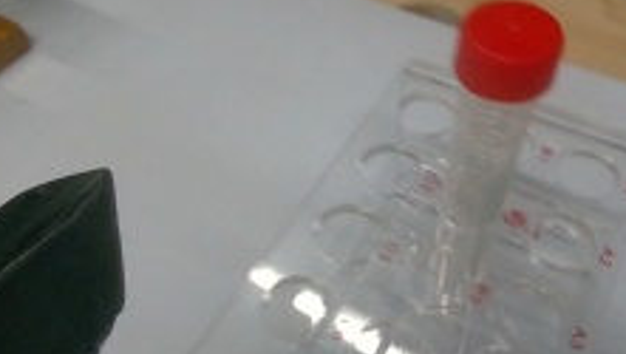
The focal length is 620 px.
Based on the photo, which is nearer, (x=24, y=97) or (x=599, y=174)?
(x=599, y=174)

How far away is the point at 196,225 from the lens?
9.79 inches

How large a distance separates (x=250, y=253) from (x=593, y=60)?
0.690 ft

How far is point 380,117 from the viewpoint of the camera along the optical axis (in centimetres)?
18.2

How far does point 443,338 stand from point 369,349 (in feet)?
0.055

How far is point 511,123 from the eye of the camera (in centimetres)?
12.6

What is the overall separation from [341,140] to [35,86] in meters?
0.155

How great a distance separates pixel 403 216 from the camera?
15.9 centimetres

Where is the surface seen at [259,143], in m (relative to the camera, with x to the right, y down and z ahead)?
(-0.023, -0.015, 0.273)

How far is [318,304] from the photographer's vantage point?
148 mm

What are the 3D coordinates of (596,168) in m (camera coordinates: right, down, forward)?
(0.078, -0.002, 0.164)

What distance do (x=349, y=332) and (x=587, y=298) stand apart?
2.20 inches

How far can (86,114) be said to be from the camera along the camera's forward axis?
0.292 m

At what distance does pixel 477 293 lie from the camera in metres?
0.143

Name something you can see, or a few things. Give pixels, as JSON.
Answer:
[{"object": "red-capped clear tube", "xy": [494, 151]}]

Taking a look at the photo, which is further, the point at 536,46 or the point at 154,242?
the point at 154,242

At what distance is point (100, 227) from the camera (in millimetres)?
83
